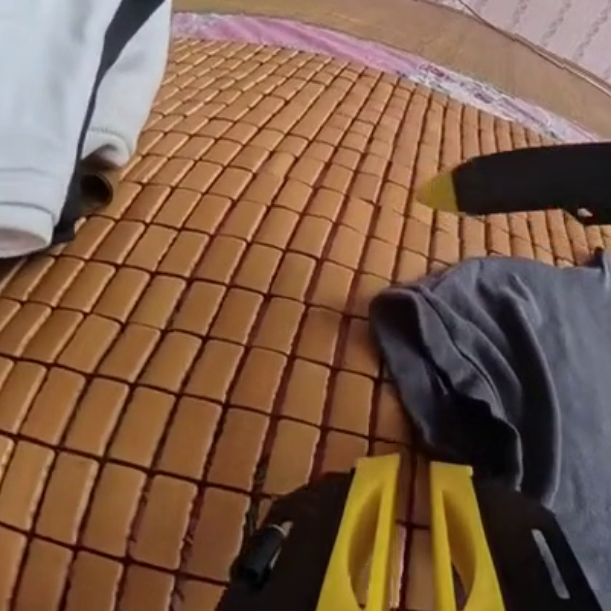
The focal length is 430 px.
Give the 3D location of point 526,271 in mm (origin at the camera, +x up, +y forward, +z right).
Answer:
(34, 309, 167)

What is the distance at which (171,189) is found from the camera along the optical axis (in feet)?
1.032

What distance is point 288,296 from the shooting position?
10.03 inches

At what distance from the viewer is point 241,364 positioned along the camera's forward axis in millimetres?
219

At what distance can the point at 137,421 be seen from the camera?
189 mm

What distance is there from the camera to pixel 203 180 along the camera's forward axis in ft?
1.054

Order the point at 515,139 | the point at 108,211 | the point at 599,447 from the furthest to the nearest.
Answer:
the point at 515,139, the point at 108,211, the point at 599,447

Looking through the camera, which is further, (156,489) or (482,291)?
(482,291)

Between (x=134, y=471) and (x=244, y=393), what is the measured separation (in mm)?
62

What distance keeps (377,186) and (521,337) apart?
0.555 ft

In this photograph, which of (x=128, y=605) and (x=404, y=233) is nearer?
(x=128, y=605)

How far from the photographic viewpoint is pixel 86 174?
27.8 cm

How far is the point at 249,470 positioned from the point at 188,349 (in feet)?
0.242

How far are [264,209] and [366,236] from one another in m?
0.072

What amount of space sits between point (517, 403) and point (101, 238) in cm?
27.8

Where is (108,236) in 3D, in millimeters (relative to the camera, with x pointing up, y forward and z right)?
(50, 277, -127)

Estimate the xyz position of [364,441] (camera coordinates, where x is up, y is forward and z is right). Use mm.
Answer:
(-63, 194, 27)

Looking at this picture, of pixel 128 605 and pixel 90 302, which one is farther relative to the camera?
pixel 90 302

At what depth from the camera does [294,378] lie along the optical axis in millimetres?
214

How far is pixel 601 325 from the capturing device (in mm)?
290

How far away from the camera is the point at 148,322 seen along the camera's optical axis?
235 millimetres

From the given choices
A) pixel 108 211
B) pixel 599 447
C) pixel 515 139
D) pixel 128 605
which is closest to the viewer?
pixel 128 605

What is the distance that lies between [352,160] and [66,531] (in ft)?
1.089
